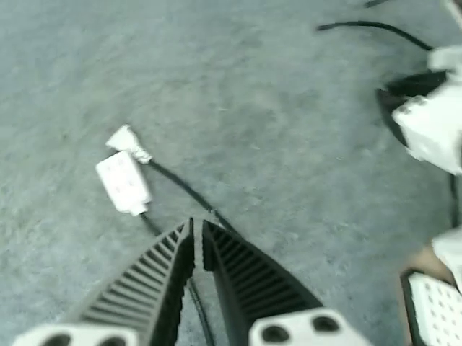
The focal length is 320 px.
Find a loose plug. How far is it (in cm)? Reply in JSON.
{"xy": [127, 139], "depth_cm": 30.9}
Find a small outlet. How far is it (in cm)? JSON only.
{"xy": [124, 183], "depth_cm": 28.1}
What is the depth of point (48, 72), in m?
0.324
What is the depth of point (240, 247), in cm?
11.0
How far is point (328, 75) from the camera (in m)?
0.320
